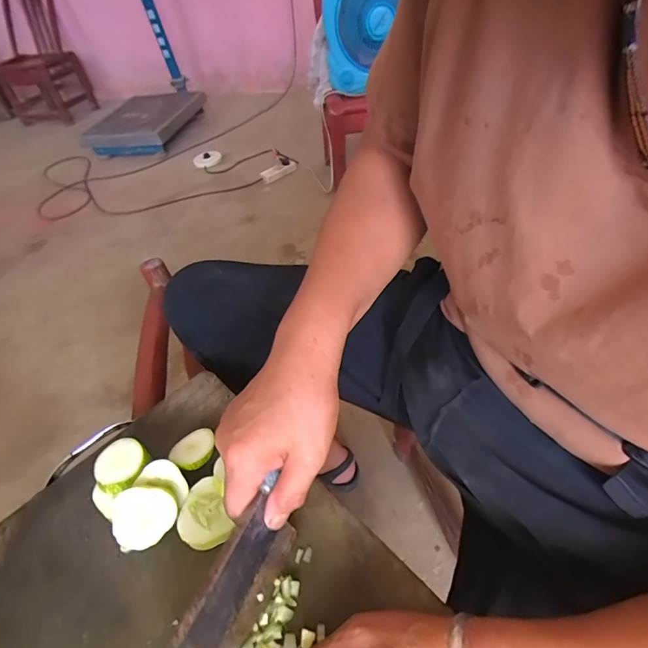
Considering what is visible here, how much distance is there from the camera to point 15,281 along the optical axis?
4.319 ft

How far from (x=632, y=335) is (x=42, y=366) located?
1236 mm

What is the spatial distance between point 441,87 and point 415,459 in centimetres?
63.2

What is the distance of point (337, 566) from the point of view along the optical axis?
1.050ft

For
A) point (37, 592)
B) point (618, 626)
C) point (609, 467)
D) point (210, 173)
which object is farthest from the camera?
point (210, 173)

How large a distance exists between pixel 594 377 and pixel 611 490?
0.314 ft

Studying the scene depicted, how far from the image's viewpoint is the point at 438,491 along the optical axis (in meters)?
0.666

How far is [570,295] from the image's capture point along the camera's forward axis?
204 mm

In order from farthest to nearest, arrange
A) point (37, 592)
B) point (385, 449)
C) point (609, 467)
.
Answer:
point (385, 449)
point (37, 592)
point (609, 467)

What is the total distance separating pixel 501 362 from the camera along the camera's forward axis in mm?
296

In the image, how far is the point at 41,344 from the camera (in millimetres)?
1072

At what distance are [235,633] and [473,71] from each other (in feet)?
1.223

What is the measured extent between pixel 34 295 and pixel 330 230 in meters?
1.357

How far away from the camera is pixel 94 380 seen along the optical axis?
1.065 m

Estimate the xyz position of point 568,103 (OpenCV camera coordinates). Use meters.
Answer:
(0.106, -0.095, 0.174)

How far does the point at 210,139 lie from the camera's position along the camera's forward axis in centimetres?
189.6

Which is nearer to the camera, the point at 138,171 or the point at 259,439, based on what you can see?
the point at 259,439

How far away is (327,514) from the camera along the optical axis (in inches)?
13.75

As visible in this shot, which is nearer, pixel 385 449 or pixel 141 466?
pixel 141 466

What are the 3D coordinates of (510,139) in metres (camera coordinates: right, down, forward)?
(0.094, -0.093, 0.201)

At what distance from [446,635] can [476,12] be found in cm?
34.8

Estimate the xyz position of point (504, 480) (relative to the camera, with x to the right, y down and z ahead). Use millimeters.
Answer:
(134, 117, 298)

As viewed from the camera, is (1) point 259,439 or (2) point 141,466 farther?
(2) point 141,466
